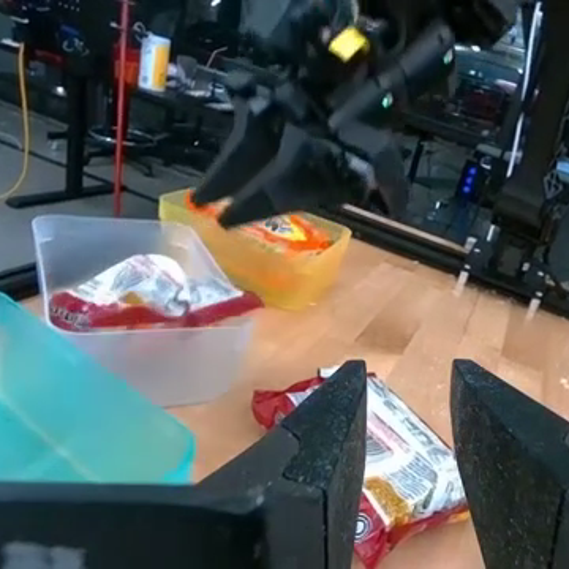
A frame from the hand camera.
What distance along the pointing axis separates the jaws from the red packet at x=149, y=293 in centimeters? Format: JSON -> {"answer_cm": 22.8}
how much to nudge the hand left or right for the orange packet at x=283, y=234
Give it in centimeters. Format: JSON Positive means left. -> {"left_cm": 8.6}
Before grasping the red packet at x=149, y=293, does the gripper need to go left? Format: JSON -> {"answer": true}
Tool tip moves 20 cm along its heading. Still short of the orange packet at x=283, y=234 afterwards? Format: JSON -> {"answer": true}
